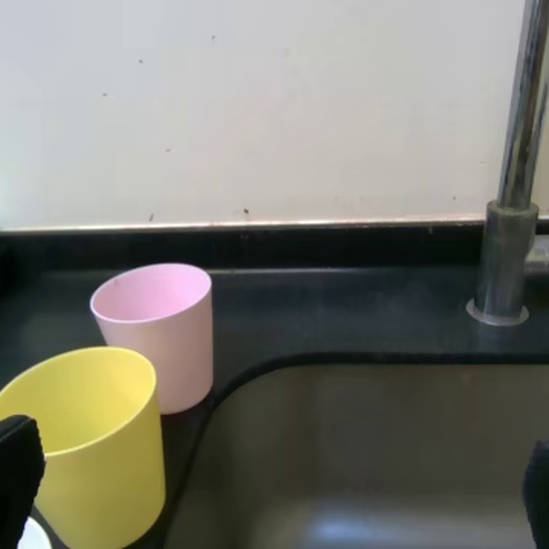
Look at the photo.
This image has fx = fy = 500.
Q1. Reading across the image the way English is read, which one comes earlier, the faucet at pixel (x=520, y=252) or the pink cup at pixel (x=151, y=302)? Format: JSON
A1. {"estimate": "the pink cup"}

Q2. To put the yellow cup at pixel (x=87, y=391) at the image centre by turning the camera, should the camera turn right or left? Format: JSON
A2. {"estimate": "left"}

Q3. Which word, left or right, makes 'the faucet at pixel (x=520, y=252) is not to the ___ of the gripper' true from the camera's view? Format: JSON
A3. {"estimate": "left"}

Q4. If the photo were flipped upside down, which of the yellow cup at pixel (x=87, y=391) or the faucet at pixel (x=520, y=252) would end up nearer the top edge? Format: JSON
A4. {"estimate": "the yellow cup"}

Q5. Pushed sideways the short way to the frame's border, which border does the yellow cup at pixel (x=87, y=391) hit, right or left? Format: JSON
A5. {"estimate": "left"}

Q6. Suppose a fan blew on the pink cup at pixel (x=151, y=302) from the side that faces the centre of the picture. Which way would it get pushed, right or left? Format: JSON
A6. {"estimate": "left"}

